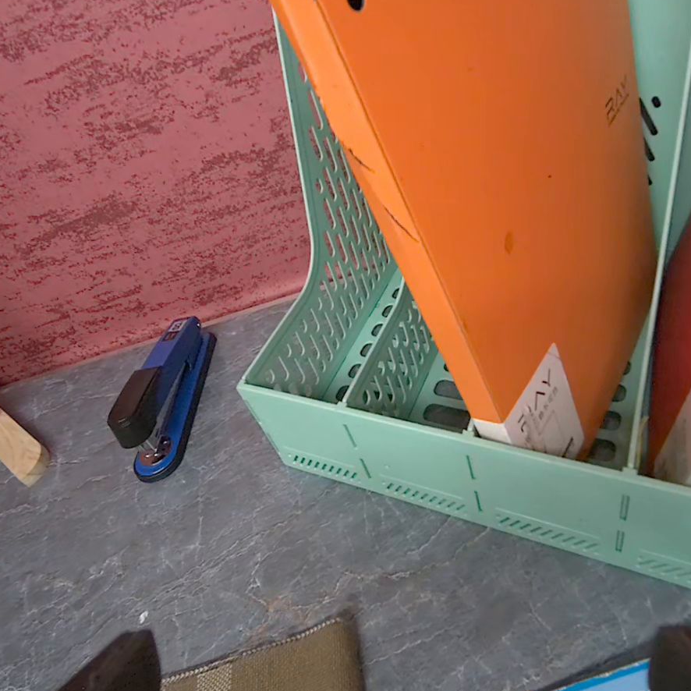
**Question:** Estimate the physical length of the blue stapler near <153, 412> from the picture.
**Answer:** about 136 millimetres

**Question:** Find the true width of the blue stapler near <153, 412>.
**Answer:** about 62 millimetres

